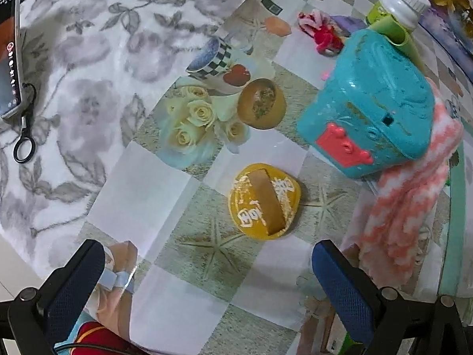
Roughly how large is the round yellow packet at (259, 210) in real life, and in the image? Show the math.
Actual span ≈ 5.0 cm
Edges: (249, 236), (276, 168)
Apparent span = √((276 - 249)² + (236 - 168)²) = 73 px
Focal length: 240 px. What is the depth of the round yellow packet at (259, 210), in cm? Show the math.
Depth = focal length × actual span / apparent span = 240 × 5.0 / 73 = 16.4 cm
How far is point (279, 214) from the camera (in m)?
0.156
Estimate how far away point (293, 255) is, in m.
0.167
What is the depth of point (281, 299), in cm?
15.8
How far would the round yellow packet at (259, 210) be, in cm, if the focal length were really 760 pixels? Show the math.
Depth = focal length × actual span / apparent span = 760 × 5.0 / 73 = 52.1 cm
